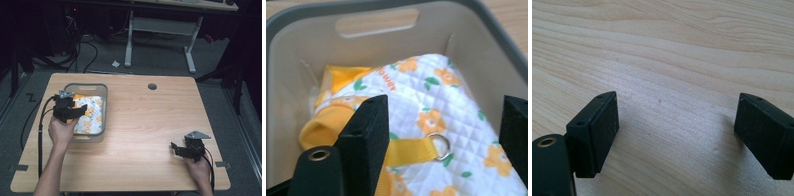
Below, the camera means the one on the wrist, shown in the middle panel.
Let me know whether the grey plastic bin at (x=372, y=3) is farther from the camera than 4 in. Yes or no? Yes
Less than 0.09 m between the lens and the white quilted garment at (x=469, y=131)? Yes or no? No
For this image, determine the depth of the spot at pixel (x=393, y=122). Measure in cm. 19 cm
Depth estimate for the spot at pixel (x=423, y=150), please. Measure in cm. 20 cm
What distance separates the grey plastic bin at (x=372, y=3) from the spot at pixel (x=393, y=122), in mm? 110 mm
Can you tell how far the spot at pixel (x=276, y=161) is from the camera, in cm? 15 cm
